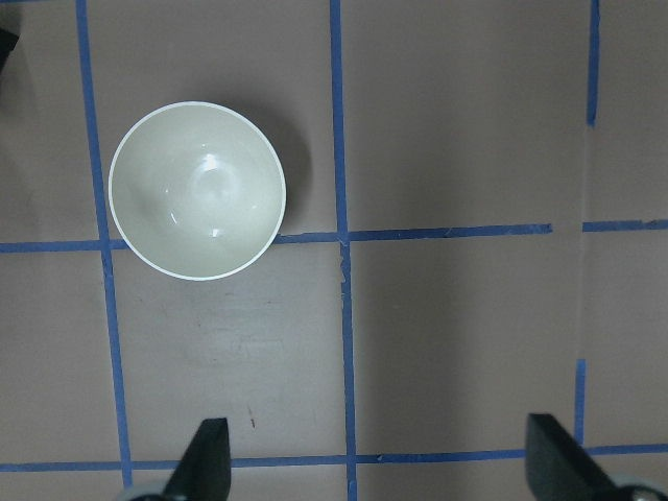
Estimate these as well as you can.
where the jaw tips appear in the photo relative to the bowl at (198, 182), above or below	below
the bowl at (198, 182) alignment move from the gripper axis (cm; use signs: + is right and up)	-15, 9
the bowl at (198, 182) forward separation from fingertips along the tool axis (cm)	33
